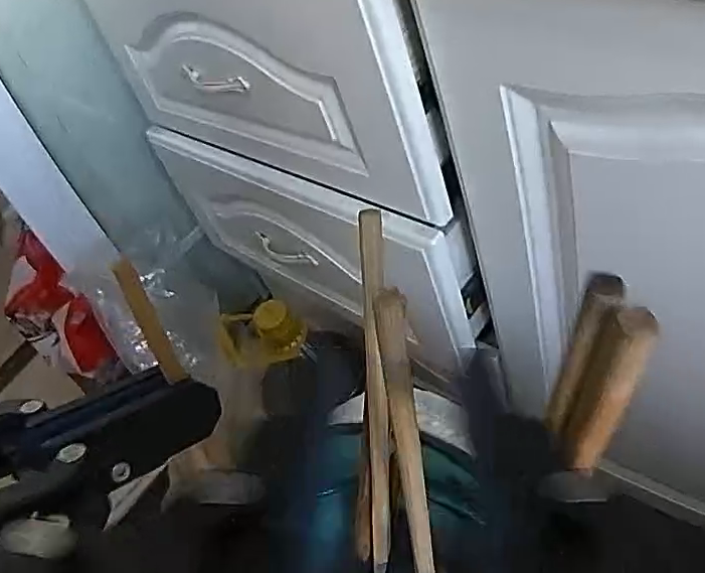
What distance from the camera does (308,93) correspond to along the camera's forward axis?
1.519 ft

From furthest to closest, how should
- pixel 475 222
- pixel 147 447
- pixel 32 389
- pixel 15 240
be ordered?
pixel 15 240 > pixel 32 389 > pixel 475 222 > pixel 147 447

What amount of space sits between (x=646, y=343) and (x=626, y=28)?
223mm

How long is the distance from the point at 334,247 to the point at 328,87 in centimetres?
20.2

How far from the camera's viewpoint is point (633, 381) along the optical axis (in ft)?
0.361

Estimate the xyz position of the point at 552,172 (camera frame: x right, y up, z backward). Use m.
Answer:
(0.131, 0.073, -0.386)

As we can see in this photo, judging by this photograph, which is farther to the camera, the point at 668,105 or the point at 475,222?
the point at 475,222

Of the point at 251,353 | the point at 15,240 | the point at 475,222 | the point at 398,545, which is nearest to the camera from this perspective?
the point at 398,545

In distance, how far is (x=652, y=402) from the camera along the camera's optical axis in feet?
1.655

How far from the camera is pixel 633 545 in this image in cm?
7.2

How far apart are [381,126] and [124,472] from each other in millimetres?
332

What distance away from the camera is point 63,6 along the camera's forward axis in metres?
0.651

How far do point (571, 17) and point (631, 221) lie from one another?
14.5cm

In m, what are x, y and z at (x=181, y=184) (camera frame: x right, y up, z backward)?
(-0.229, 0.131, -0.797)

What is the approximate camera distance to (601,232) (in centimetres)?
39.4

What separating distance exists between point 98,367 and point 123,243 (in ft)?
0.987

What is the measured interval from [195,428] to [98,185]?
2.333 feet

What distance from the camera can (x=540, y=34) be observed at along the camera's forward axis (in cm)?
30.4

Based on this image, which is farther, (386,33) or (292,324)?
(292,324)

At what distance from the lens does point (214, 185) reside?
0.718 metres

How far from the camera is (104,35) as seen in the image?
2.131ft

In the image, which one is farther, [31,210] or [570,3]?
[31,210]

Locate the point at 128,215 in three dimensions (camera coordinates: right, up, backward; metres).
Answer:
(-0.319, 0.095, -0.838)
